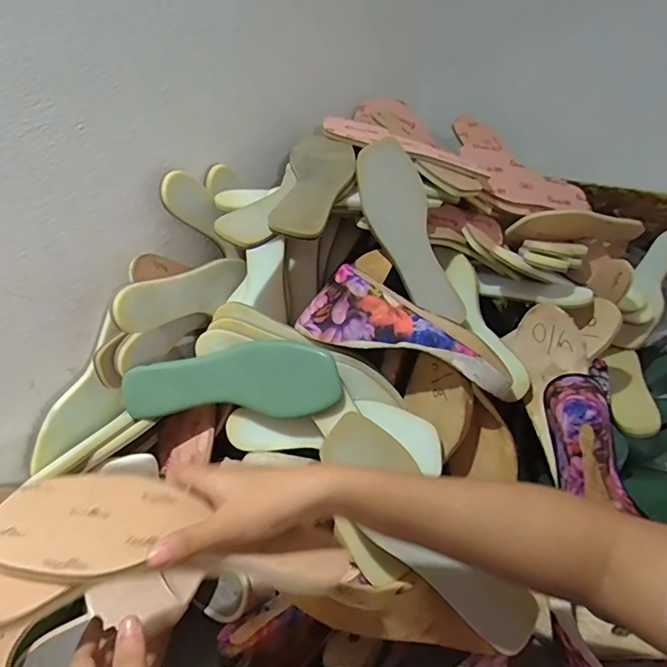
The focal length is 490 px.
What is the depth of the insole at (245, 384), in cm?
52.4
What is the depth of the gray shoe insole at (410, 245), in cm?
59.4
